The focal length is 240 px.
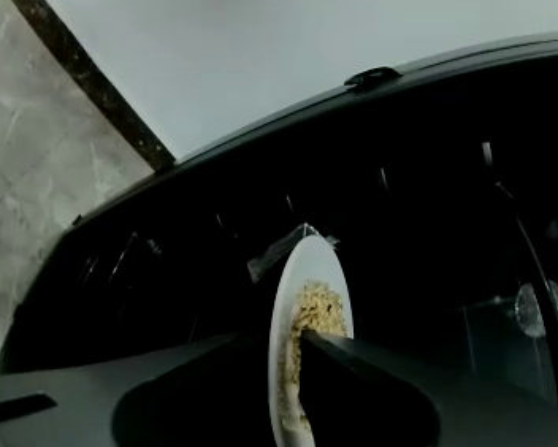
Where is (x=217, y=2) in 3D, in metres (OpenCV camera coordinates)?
(-0.094, -0.341, 0.282)

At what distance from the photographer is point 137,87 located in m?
0.391

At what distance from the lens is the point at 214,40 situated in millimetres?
327

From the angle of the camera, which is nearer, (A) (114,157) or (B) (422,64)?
(B) (422,64)

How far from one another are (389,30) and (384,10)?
0.032 m

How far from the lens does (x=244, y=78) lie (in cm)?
37.5

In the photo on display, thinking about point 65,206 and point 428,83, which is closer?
point 428,83

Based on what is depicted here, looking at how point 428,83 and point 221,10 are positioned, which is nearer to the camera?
point 428,83

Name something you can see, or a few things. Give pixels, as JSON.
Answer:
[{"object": "plate", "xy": [305, 275]}]

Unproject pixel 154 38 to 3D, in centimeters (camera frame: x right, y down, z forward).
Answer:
(-21.7, -32.0, 32.4)

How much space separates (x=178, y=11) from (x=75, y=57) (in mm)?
258

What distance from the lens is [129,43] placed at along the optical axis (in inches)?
12.94

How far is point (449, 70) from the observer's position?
0.093 meters

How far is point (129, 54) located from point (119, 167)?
234 mm

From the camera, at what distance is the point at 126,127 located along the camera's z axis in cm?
45.4

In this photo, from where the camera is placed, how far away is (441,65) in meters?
0.098

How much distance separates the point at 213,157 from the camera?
160 millimetres

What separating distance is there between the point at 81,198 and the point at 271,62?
42.9 centimetres
